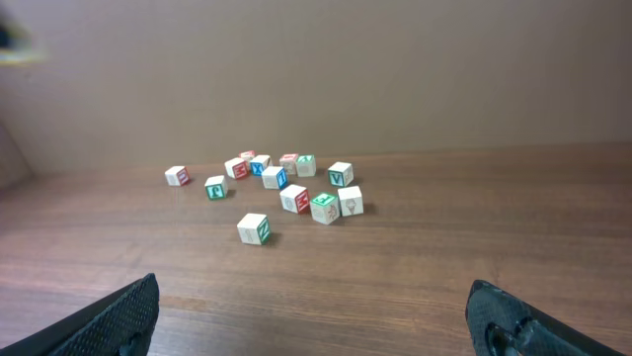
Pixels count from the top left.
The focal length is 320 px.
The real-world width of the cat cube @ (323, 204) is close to 38 mm.
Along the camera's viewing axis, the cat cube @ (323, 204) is 432 mm out.
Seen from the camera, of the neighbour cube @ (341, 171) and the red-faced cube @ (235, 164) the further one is the red-faced cube.
